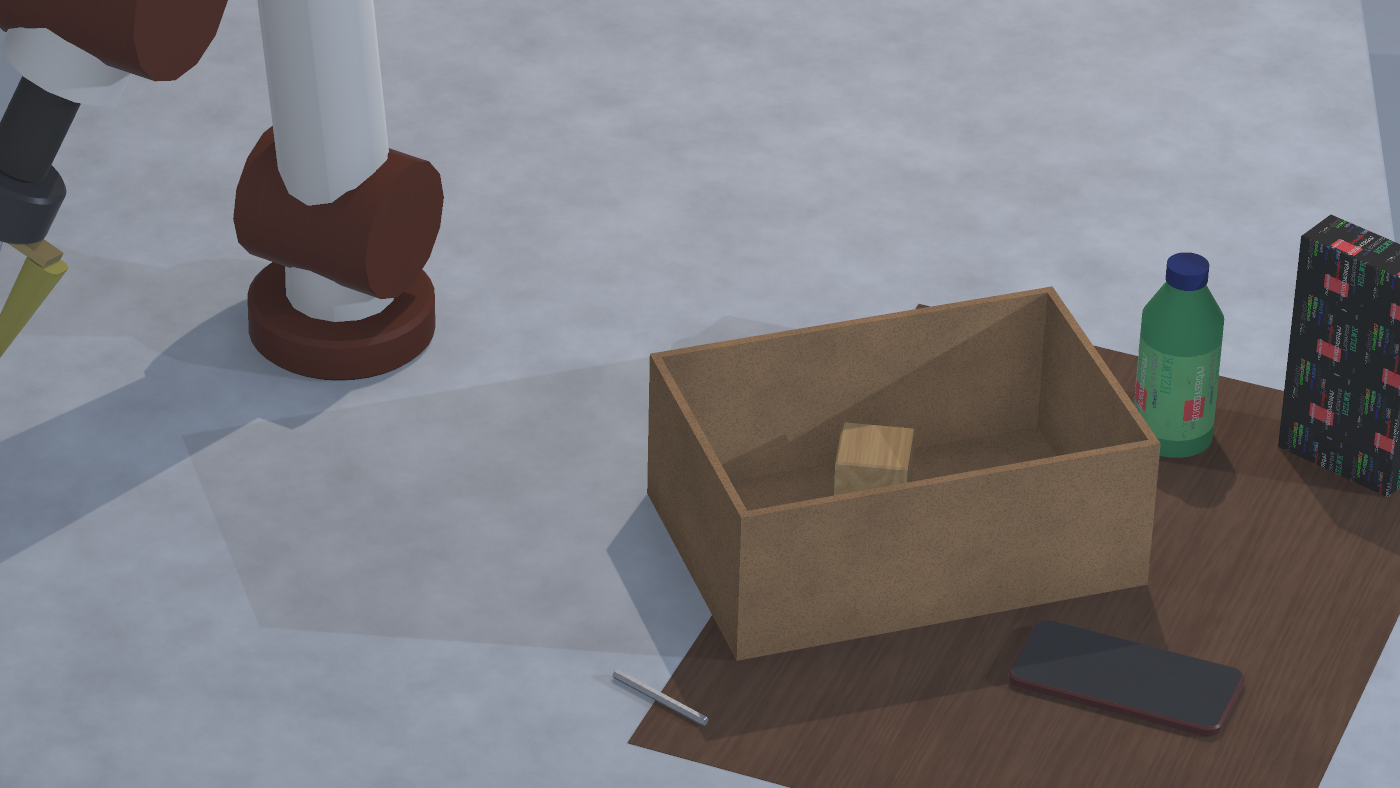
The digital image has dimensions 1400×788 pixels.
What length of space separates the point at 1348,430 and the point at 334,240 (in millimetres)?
736

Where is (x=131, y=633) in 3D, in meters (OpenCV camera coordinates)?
(-0.386, 0.162, 3.304)

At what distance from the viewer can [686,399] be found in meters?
3.404

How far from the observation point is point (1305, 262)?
3.414 meters

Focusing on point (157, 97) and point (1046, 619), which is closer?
point (1046, 619)

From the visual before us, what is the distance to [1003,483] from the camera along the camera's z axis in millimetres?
3279

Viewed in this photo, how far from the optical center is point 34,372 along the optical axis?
355.5 cm

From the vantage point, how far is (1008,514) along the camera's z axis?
329.6cm

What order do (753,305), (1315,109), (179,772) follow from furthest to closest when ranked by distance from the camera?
1. (1315,109)
2. (753,305)
3. (179,772)

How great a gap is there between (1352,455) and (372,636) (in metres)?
0.715

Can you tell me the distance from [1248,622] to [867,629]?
0.263m

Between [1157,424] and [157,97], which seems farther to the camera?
[157,97]

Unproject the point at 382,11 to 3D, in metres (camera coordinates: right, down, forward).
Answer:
(-0.260, -0.313, 3.988)

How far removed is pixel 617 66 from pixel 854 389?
1.880 feet

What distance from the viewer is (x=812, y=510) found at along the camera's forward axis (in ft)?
10.629

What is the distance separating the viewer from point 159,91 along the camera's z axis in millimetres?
3879

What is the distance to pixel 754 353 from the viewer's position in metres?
3.400
